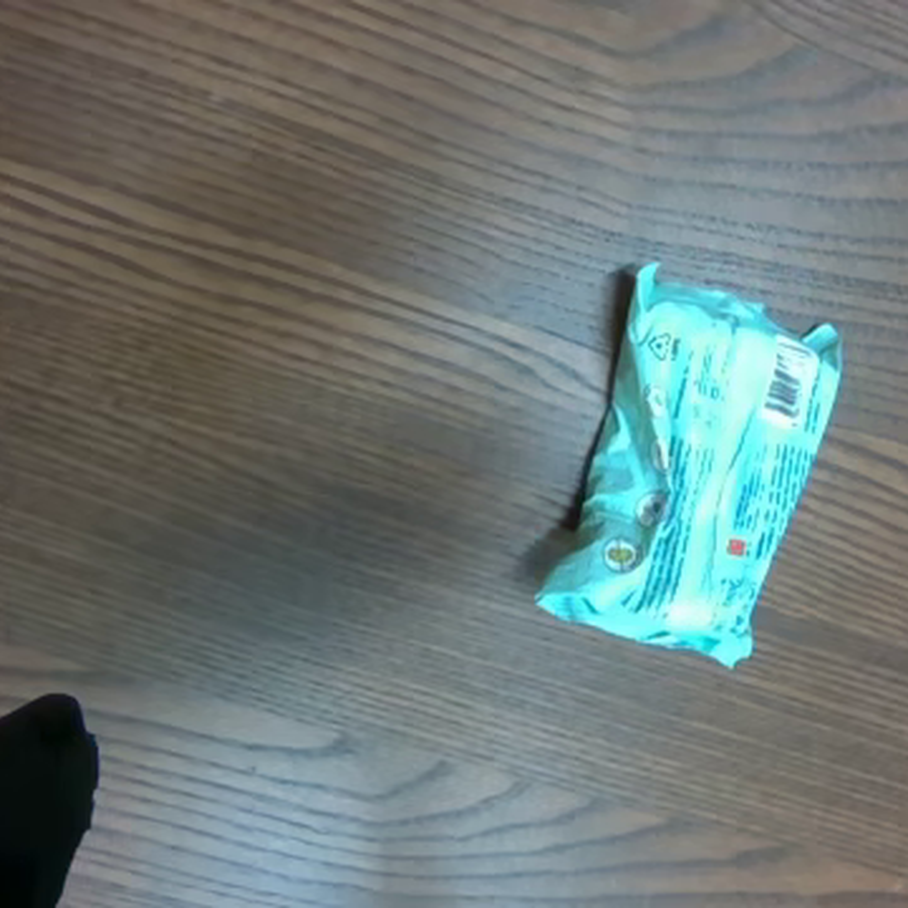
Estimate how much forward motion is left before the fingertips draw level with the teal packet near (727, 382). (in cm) ~18.2 centimetres
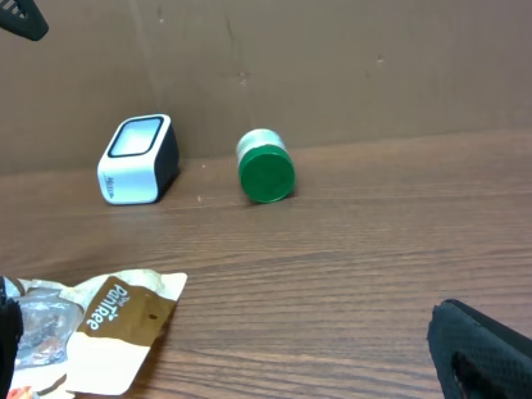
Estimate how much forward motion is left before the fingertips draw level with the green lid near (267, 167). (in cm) ~37.1 centimetres
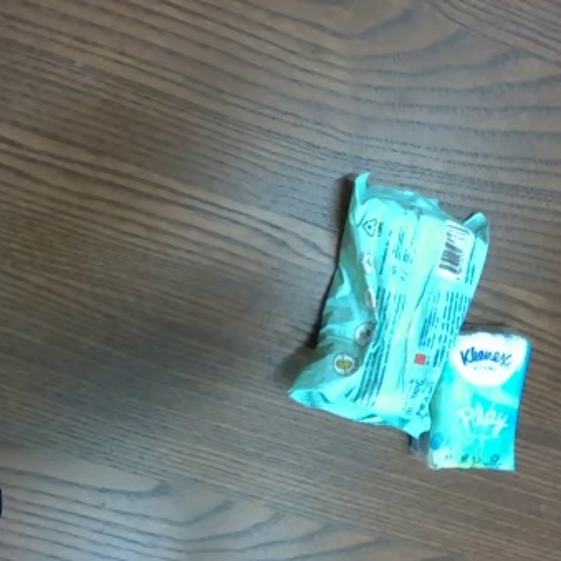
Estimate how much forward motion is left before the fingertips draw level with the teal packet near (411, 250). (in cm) ~18.2 centimetres
